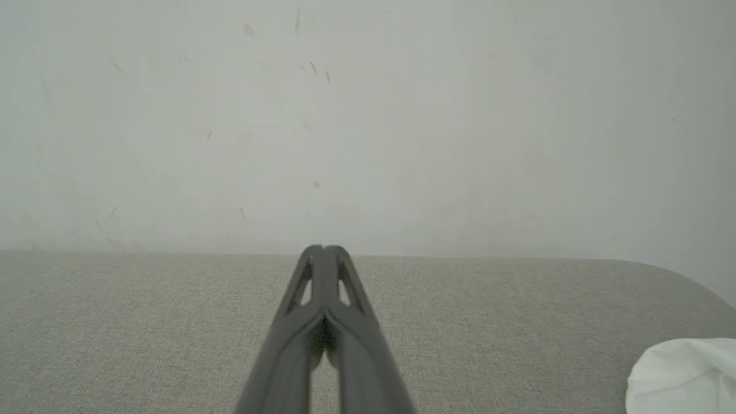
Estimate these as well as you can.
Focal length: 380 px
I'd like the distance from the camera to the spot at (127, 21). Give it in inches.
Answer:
about 18.7 in
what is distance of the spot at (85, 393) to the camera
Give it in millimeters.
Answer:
about 244 mm
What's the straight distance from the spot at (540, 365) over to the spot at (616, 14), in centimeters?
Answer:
about 42.5 cm
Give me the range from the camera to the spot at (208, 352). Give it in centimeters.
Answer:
about 28.3 cm
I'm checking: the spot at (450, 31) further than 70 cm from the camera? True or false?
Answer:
false
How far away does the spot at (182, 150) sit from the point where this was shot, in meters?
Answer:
about 0.558 m
